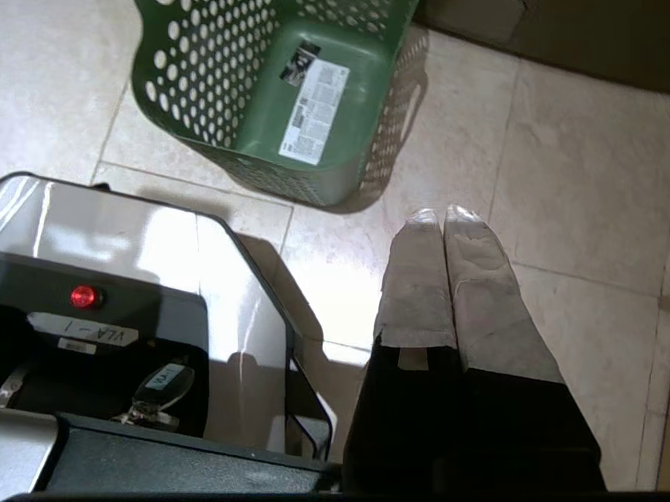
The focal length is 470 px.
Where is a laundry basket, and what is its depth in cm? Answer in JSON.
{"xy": [266, 55], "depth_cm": 81.1}
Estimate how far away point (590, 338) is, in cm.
80.3
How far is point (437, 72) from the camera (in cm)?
86.3
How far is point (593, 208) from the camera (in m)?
0.85
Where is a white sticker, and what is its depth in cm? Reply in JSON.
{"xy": [328, 74], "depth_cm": 83.9}
